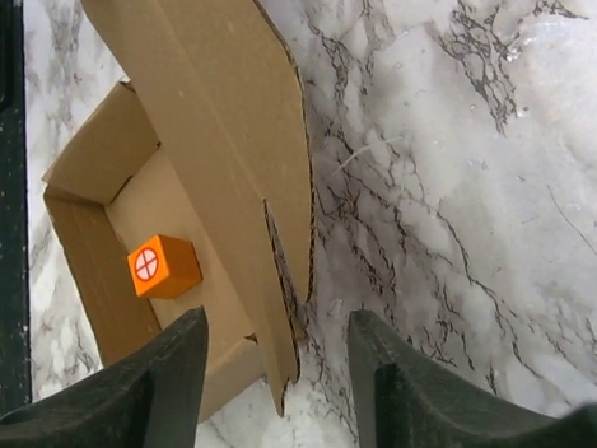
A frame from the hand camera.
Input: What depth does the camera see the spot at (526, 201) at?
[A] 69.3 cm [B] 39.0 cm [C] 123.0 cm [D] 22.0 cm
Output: D
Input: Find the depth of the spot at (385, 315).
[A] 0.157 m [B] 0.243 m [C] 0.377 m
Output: B
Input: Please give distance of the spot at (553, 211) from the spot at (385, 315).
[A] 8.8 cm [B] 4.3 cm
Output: A
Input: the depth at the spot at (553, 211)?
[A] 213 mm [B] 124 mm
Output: A
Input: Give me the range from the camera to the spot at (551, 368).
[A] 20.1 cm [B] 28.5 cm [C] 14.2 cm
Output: A
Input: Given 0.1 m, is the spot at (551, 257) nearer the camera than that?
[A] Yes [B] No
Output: B
